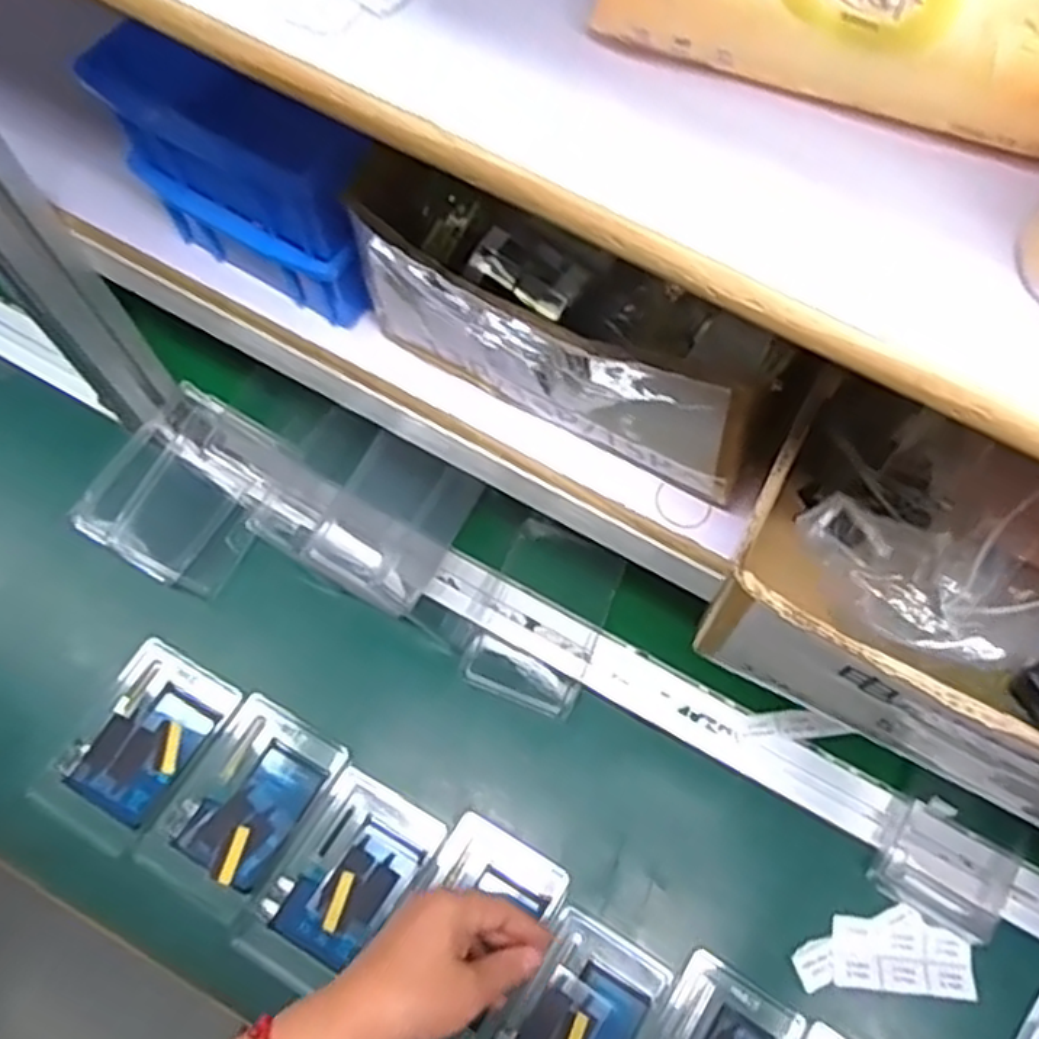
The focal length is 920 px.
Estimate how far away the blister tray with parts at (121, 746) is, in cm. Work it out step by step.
Edge pixels: (198, 664), (70, 828)
Physical size ≈ 14.5 cm
Apparent size = sqrt((198 - 70)^2 + (828 - 664)^2) = 208 px
Distance from the camera = focal length * physical size / apparent size = 920 * 14.5 / 208 = 64.1 cm
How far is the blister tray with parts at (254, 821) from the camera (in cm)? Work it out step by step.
Edge pixels: (302, 721), (179, 891)
Physical size ≈ 14.4 cm
Apparent size = sqrt((302 - 179)^2 + (891 - 721)^2) = 210 px
Distance from the camera = focal length * physical size / apparent size = 920 * 14.4 / 210 = 63.1 cm
